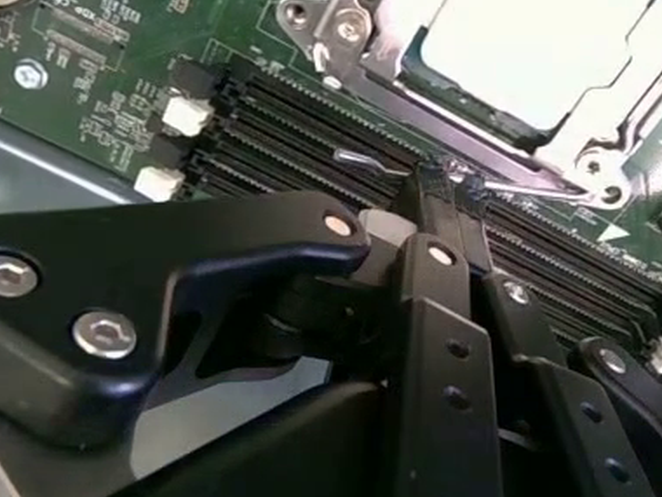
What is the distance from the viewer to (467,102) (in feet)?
0.551

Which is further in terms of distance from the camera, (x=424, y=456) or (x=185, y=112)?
(x=185, y=112)

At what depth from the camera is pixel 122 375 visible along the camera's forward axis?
0.070 metres

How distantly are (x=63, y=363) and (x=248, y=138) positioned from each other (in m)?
0.117

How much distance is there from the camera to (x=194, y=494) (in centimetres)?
6.5

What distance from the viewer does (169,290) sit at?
8.4 cm

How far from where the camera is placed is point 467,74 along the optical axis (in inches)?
6.28

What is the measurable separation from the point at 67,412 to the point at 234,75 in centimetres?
11.2

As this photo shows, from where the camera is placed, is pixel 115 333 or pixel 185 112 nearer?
pixel 115 333

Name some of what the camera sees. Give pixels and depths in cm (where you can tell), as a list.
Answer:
- silvery cpu cover (351,23): 15.9 cm
- thin wire lever (377,166)

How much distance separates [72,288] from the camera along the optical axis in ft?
0.253

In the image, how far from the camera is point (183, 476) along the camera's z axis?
0.066 meters

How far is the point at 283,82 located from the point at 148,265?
0.321 feet

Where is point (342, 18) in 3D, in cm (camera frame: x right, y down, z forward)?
(0.3, -5.2, 15.8)

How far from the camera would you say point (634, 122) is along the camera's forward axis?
0.165m

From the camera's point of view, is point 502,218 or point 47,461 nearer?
point 47,461

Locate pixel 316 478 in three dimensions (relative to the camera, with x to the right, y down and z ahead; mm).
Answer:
(-1, 24, 72)
